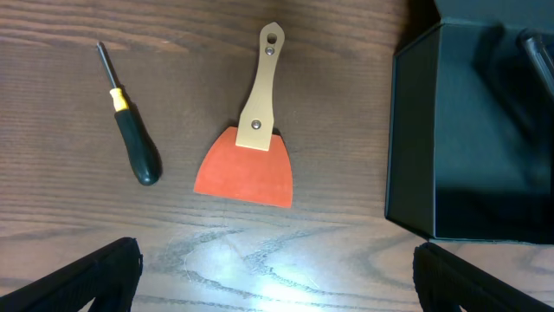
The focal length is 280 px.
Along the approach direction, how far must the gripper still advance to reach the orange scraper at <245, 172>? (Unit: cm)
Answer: 17.2
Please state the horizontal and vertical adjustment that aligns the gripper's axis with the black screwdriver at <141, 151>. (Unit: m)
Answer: 0.131 to the left, 0.040 down
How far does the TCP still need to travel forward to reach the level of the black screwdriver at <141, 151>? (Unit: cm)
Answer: 17.0
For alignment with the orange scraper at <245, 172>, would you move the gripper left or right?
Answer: left
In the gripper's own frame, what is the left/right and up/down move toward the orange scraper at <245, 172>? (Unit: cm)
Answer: 3.3 to the left, 6.5 down
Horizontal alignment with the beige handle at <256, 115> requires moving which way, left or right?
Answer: left
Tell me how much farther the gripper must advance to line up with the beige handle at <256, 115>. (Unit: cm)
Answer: 19.7
